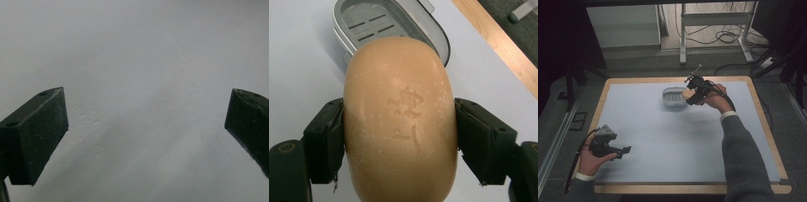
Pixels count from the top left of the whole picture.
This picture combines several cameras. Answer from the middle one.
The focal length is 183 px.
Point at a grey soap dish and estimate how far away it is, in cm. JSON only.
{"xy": [375, 22], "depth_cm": 20.5}
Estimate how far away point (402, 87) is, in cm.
7.9
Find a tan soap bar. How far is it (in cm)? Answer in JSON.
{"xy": [400, 126], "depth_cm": 7.5}
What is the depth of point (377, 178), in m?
0.075
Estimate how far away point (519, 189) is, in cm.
6.4
